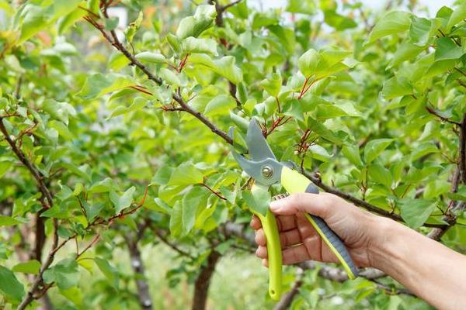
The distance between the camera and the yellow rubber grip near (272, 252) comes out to 981 mm.
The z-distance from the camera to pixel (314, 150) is 998 mm.
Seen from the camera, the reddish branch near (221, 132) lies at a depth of 950 mm.
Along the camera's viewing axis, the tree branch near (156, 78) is 909 mm out.
